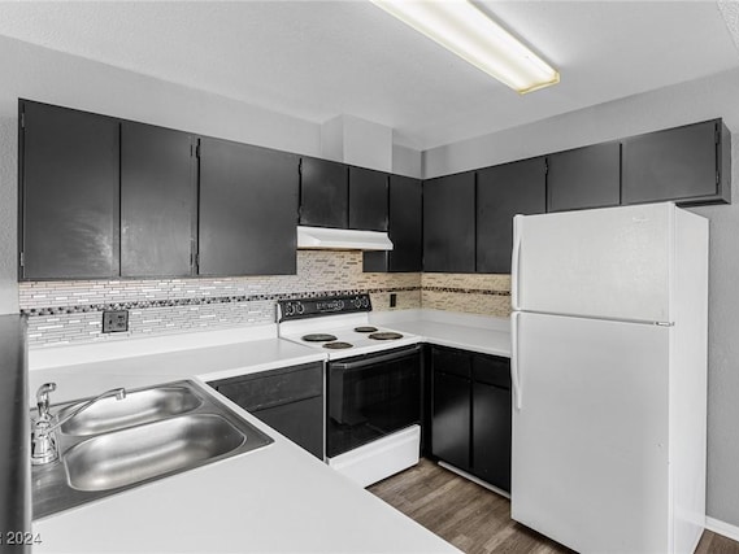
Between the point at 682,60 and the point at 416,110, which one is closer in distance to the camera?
the point at 682,60

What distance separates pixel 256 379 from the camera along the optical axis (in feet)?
7.48

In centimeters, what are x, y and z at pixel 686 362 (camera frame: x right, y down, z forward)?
(154, 42, 202)

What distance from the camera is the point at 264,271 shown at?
105 inches

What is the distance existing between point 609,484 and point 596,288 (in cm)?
94

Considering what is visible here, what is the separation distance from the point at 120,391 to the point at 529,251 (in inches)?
78.6

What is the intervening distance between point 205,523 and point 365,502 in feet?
1.19

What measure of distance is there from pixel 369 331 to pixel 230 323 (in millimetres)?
1046

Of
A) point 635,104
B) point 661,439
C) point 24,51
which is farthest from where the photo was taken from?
point 635,104

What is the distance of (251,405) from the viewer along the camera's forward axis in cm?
226

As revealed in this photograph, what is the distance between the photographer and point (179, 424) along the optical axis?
1.60 m

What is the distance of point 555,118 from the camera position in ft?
10.2

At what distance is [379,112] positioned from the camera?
122 inches

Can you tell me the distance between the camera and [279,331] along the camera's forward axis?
120 inches

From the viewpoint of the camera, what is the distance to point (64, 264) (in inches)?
79.8

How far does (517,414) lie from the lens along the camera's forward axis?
2.37 meters

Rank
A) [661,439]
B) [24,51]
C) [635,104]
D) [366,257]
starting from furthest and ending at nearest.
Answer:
[366,257]
[635,104]
[24,51]
[661,439]

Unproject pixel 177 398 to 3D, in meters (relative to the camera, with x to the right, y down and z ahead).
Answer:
(-0.85, 0.54, 1.91)

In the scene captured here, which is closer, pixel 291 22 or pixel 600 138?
pixel 291 22

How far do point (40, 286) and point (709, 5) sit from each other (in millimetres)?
3363

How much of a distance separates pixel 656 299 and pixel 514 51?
1350 millimetres

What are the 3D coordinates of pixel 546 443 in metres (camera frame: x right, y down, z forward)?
(0.94, 0.89, 2.24)

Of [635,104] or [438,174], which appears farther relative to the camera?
[438,174]
